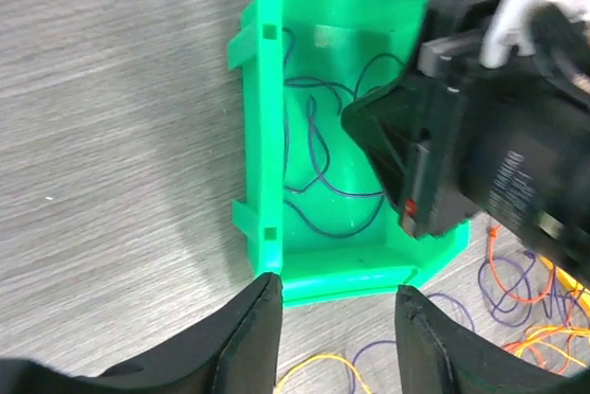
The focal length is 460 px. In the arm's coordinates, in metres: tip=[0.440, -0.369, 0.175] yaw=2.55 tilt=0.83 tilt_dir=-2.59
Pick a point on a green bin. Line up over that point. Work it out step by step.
Green bin: at (318, 48)
Where the gripper would land: (268, 250)
Offset right in the picture ≈ 0.051 m
Offset up in the picture ≈ 0.115 m
Picture right, in the arm's axes = (cos(yaw), sin(yaw)) = (cos(2.55), sin(2.55)) = (-0.830, 0.558)
Picture up, in the arm's axes = (-sin(yaw), cos(yaw)) = (-0.558, -0.830)
Move = offset right * picture right + offset up * picture up = 0.051 * (-0.830, 0.558) + 0.115 * (-0.558, -0.830) = (-0.106, -0.067) m
Target = tip + move = (0.440, -0.369) + (-0.106, -0.067) = (0.334, -0.436) m
Length of the move = sqrt((-0.106)^2 + (-0.067)^2) = 0.125 m
Already lined up (within 0.02 m)? 0.125 >= 0.02, so no
